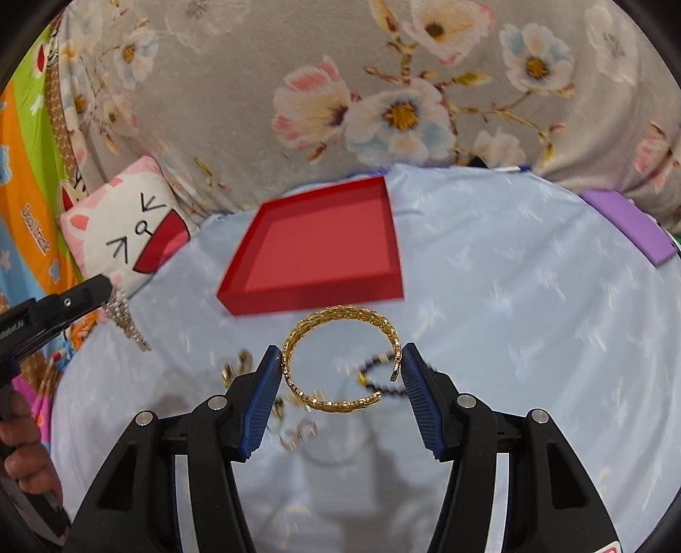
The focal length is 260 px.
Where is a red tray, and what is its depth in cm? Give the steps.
Position in the image: (324, 246)
Edges: (233, 256), (395, 236)
Size in the image = √((395 - 233)² + (256 - 236)²) = 163 px
Physical size ≈ 25.2 cm
Depth = focal length × physical size / size in the image = 260 × 25.2 / 163 = 40.2 cm
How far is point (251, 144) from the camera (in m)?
0.501
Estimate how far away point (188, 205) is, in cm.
65.4
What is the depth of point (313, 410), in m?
0.227
